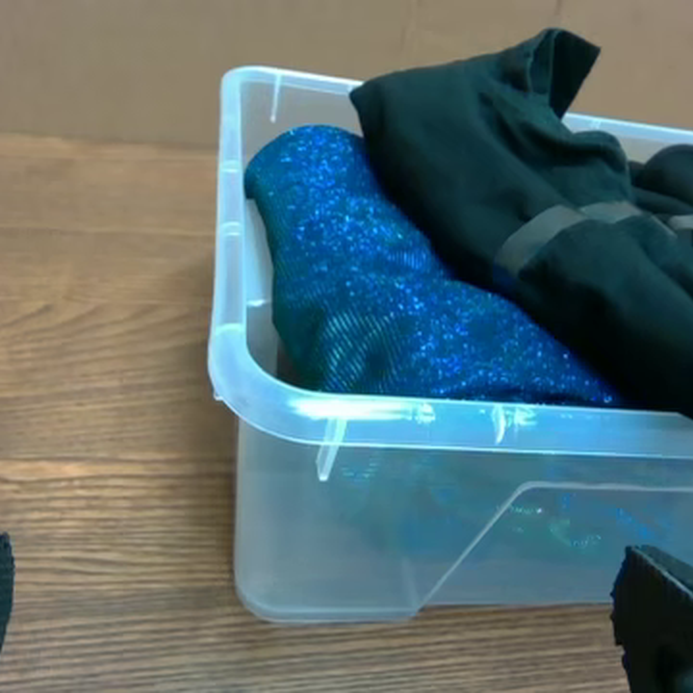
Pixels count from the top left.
Still short of the container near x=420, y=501 after the jaws advance 4.1 cm straight ahead? Yes or no?
yes

does the gripper need to shift left to line up with the container
Yes or no?
no

